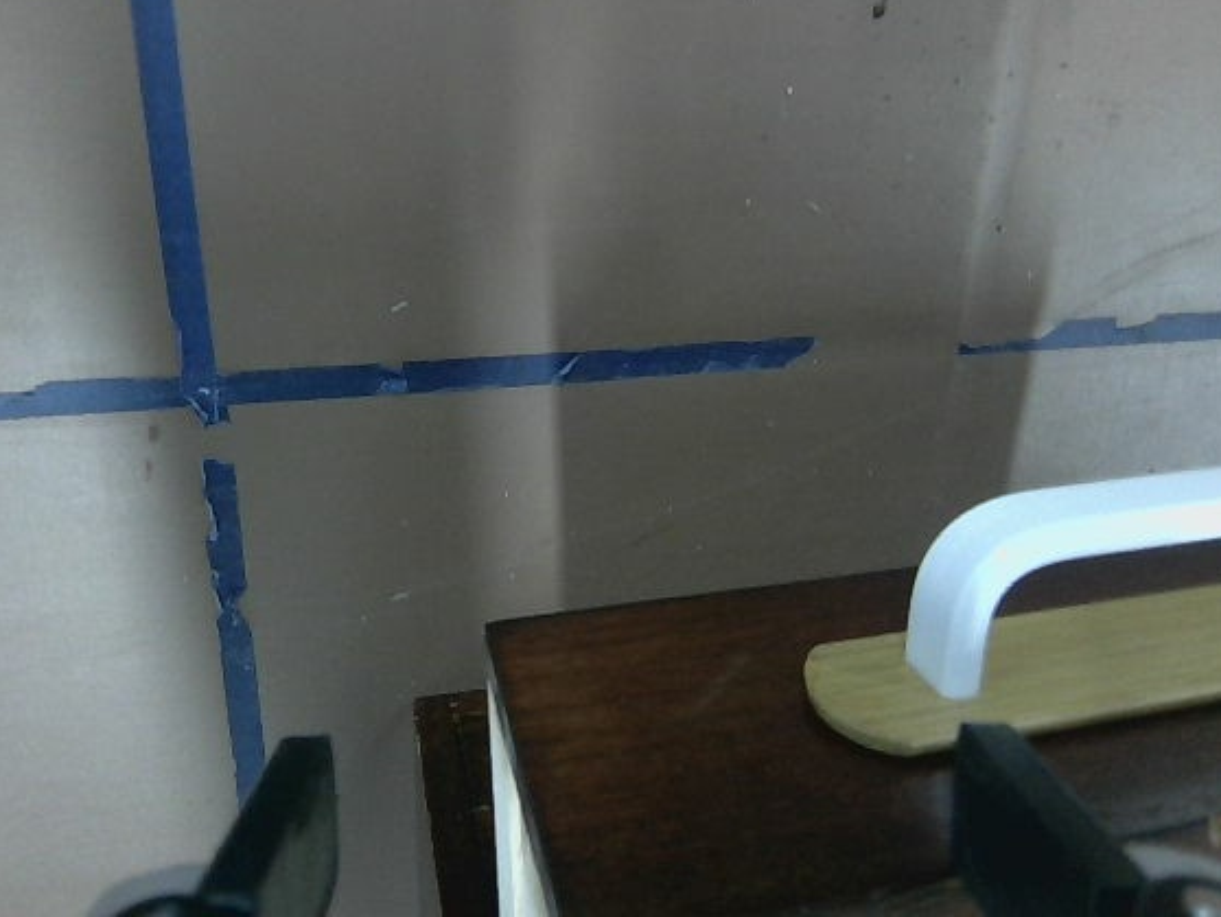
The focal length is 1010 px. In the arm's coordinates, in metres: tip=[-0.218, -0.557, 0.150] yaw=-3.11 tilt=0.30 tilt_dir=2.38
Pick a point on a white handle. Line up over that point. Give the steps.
White handle: pixel (1016, 535)
Spot straight below the gripper: (486, 422)
Offset right in the picture ≈ 0.086 m
Offset up in the picture ≈ 0.014 m, ignoring height (the point only appears below the landing spot because of the viewpoint)
Picture right, in the arm's axes = (cos(yaw), sin(yaw)) = (cos(-3.11), sin(-3.11)) = (-1.000, -0.032)
Picture up, in the arm's axes = (-sin(yaw), cos(yaw)) = (0.032, -1.000)
Move = offset right × picture right + offset up × picture up = 0.086 × (-1.000, -0.032) + 0.014 × (0.032, -1.000) = (-0.086, -0.017) m
New position = tip + move = (-0.218, -0.557) + (-0.086, -0.017) = (-0.304, -0.574) m
Distance to move = √((-0.086)² + (-0.017)²) = 0.088 m
Lined up before moving (within 0.02 m)? 0.088 ≥ 0.02, so no
